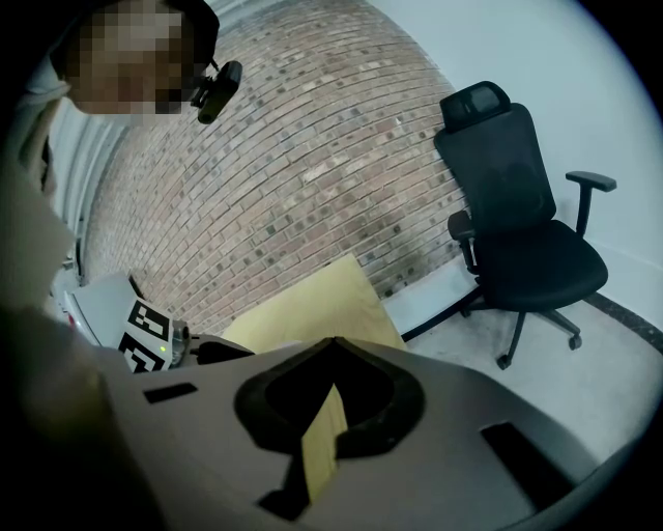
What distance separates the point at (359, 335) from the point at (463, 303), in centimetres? 100.5 cm
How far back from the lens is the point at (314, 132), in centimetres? 59.9 cm
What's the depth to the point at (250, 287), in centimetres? 80.8 cm
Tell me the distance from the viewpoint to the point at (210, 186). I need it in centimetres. 64.2 cm
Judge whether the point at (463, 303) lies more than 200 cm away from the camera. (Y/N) N
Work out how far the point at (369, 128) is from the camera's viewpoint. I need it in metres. 0.598 m
